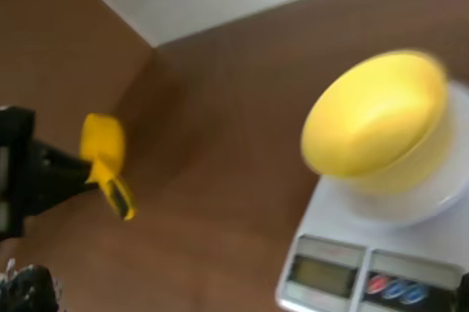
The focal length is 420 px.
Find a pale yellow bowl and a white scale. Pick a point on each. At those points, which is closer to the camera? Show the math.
Pale yellow bowl: at (378, 132), depth ≈ 35.7 cm
White scale: at (380, 256), depth ≈ 30.9 cm
Comparison: 30.9 < 35.7
Answer: white scale
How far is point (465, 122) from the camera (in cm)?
31.2
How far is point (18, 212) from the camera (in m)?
0.353
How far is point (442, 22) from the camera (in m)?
0.456
